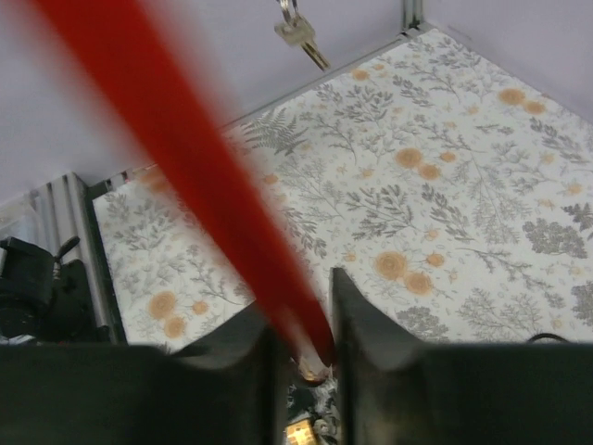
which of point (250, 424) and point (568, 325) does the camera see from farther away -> Looking at point (250, 424) and point (568, 325), the one further back is point (568, 325).
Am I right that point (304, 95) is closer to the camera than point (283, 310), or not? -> No
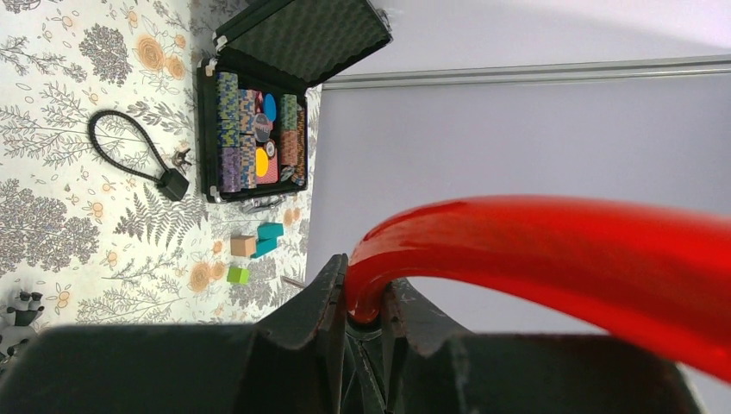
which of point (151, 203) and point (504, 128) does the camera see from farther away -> Looking at point (151, 203) and point (504, 128), the one further back is point (504, 128).
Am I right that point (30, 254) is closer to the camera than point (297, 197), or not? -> Yes
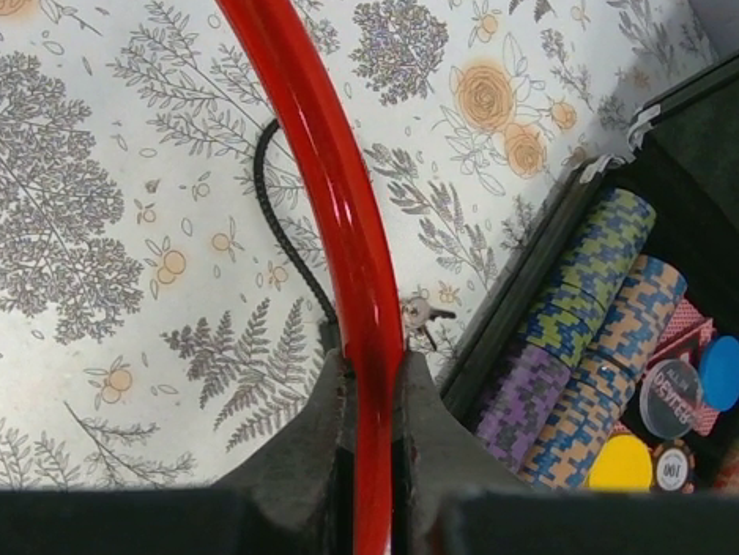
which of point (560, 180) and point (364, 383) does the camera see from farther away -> Looking at point (560, 180) and point (364, 383), the one further back is point (560, 180).
